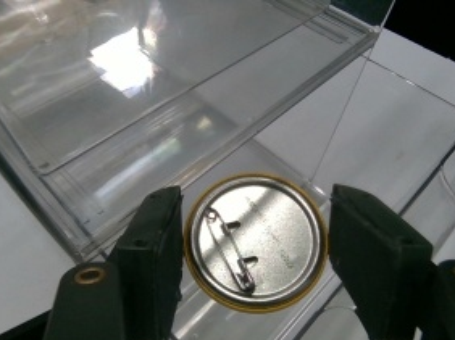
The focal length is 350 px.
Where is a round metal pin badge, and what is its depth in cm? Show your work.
Position in the image: (255, 245)
Endpoints: (184, 243), (326, 243)
Apparent span = 326 - 184 = 142 px
Real span ~ 3.7 cm
Depth = focal length * real span / apparent span = 350 * 3.7 / 142 = 9.1 cm
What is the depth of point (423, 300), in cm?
7.0
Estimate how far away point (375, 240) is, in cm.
7.6
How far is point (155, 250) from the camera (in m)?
0.070
